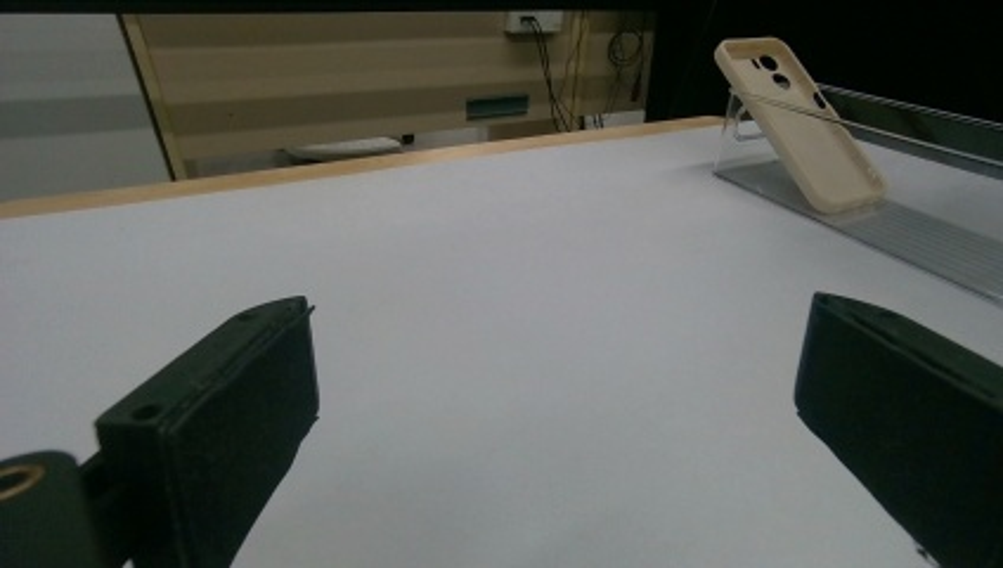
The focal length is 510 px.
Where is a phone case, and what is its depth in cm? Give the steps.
Location: (833, 171)
Endpoints: (737, 39), (857, 206)
Span in pixels = sqrt((857 - 737)**2 + (206 - 39)**2) = 206 px
Real span ~ 16.9 cm
Depth = focal length * real span / span in pixels = 510 * 16.9 / 206 = 41.8 cm
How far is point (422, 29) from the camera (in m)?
1.369
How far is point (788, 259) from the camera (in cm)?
32.6
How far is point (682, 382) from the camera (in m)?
0.225
